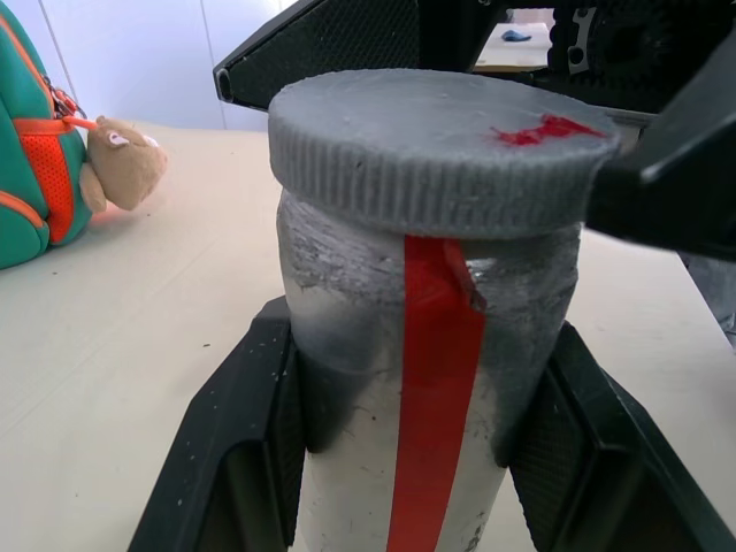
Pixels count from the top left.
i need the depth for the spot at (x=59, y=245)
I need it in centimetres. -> 46.1
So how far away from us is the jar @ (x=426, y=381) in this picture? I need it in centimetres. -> 6.0
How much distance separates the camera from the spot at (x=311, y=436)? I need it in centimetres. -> 7.5
